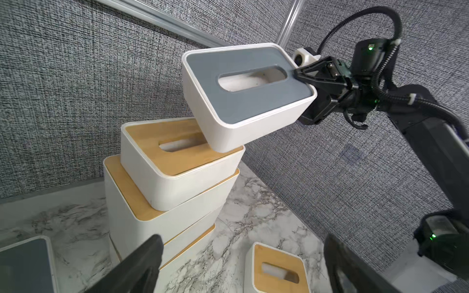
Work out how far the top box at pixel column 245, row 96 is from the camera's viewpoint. 0.208 m
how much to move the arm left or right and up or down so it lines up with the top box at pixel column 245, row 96 0.007 m right and 0.051 m up
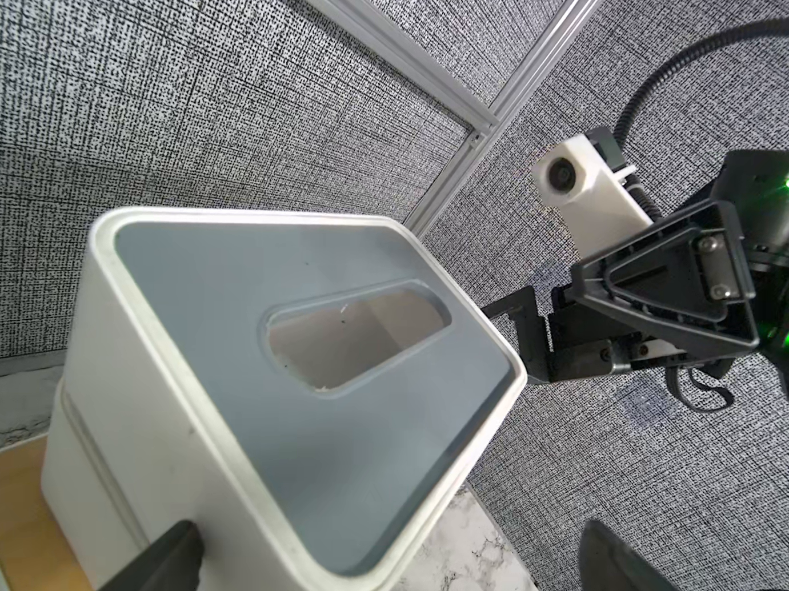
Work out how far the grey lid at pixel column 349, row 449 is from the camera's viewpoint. 0.108 m
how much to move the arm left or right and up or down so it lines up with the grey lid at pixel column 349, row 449 0.009 m left and 0.009 m up
